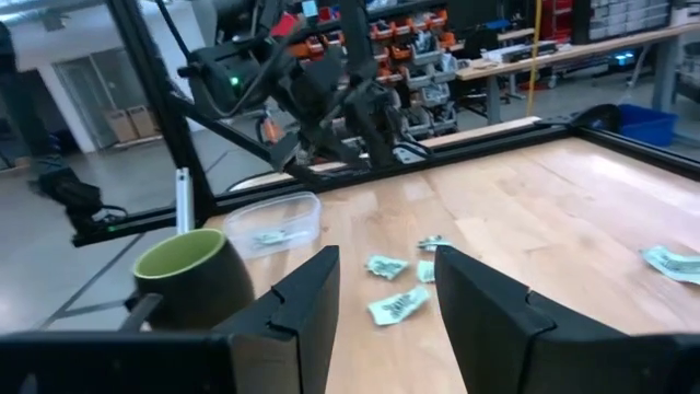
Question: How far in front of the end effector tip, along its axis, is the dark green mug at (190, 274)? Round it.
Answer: 0.17m

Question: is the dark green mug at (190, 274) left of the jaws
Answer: Yes

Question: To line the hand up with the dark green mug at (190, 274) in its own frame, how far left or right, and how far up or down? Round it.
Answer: Left 0.15m / down 0.11m

